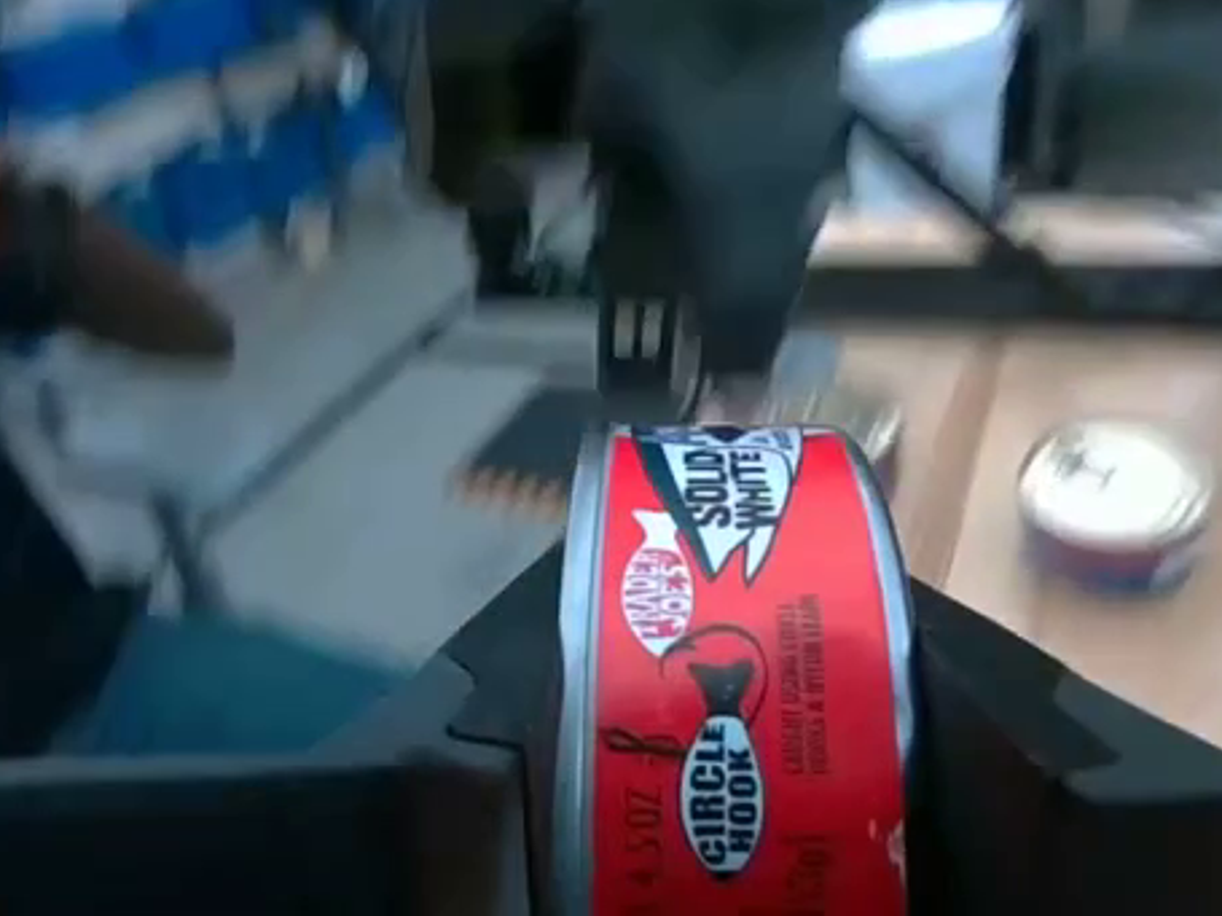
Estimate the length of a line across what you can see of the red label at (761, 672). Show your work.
Physical span ≈ 2.7 cm
Opposite edges: (597, 672), (890, 672)
Span in the image = 890 - 597 = 293 px
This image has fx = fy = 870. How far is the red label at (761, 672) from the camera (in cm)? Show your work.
Depth = focal length * physical span / span in the image = 870 * 2.7 / 293 = 8.0 cm
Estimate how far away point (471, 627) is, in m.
0.081
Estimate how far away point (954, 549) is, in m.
0.454
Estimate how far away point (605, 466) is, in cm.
9.6
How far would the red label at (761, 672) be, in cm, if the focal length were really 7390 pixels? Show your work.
Depth = focal length * physical span / span in the image = 7390 * 2.7 / 293 = 68.1 cm
